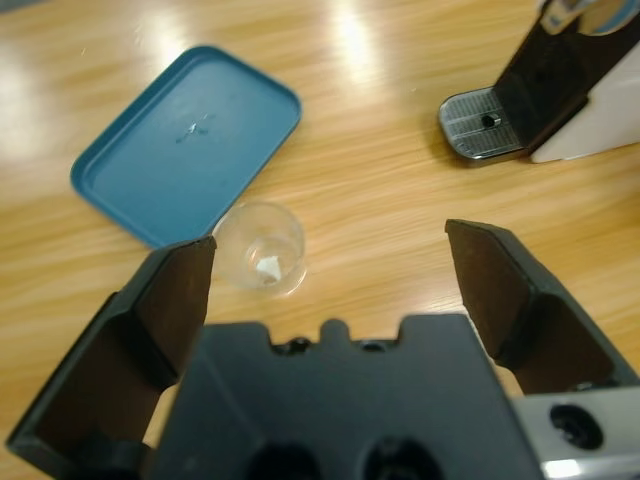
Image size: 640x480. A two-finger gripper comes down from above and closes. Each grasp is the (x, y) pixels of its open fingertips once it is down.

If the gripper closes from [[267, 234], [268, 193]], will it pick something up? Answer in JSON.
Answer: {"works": true}

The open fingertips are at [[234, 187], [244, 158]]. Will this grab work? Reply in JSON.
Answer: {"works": false, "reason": "misses"}

